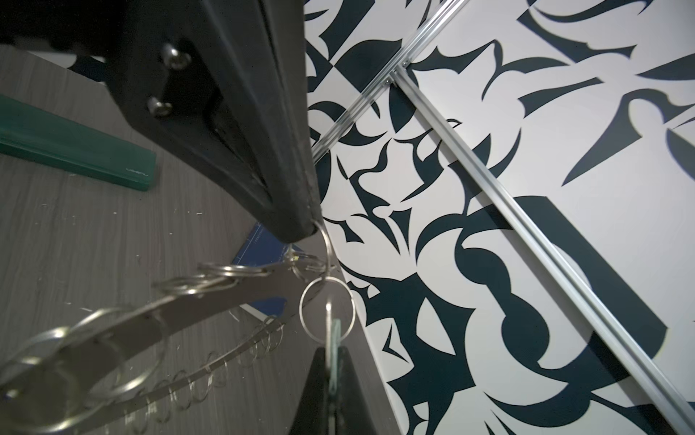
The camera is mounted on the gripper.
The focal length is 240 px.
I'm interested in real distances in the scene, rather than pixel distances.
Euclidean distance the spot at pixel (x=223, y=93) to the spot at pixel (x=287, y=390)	43.0 centimetres
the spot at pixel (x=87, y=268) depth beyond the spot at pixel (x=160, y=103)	21.2 centimetres
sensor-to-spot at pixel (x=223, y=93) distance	6.8 centimetres
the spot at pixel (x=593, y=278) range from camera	39.7 centimetres
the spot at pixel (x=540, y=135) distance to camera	47.1 centimetres
